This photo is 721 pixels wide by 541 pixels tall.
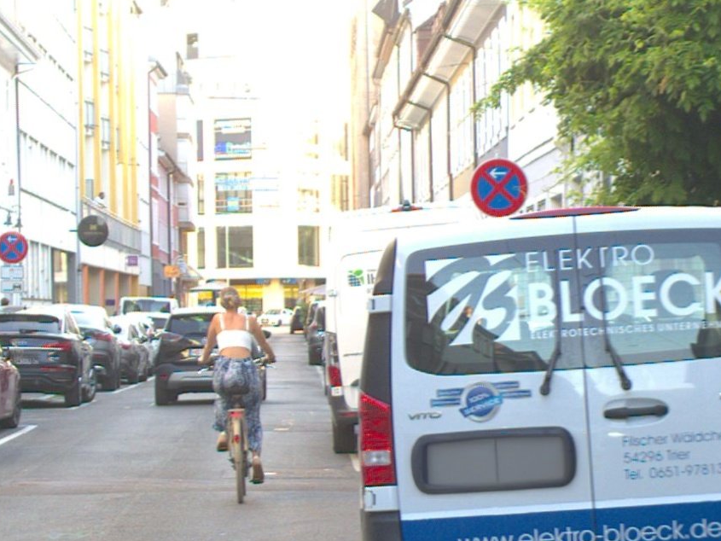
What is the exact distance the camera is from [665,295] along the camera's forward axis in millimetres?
11186

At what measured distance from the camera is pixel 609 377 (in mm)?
11192

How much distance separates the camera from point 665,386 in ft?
36.6

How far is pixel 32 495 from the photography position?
24.9 m

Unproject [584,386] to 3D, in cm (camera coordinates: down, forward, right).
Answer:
(44, 1118, 86)

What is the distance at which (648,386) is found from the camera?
11.1m

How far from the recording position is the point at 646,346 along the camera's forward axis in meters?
11.2

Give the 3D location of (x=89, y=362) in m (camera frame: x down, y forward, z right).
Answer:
(1.46, 46.74, -4.34)

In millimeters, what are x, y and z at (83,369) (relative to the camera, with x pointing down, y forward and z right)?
(1566, 46848, -4450)

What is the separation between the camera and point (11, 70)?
68878 mm

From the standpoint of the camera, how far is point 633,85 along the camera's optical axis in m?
20.8

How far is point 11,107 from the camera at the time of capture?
68.8 metres
